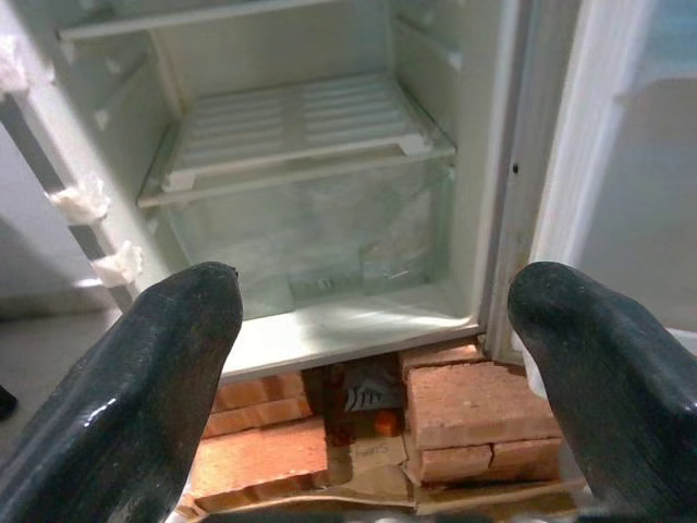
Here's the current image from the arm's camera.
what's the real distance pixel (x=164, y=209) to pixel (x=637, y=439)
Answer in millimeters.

Roughly 541 millimeters in a straight line.

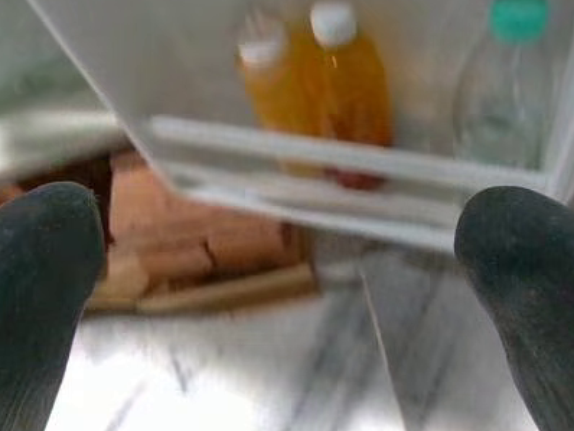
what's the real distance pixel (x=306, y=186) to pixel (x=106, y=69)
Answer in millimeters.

Roughly 202 millimeters in a straight line.

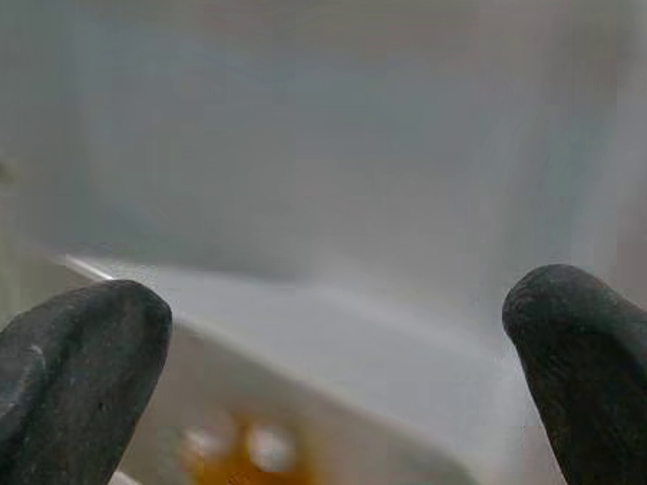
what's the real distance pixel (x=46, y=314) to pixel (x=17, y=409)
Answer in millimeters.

Roughly 17 millimeters in a straight line.

